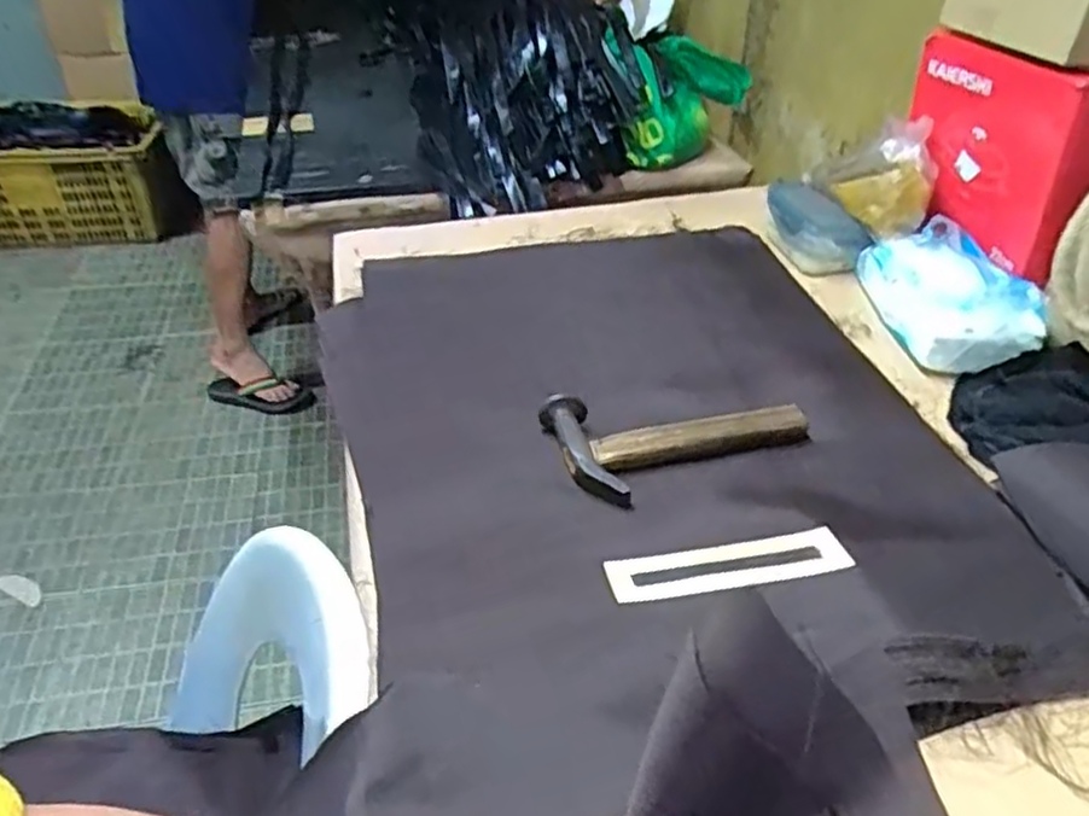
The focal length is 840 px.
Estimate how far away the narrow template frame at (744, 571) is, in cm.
55.9
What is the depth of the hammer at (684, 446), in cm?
66.9
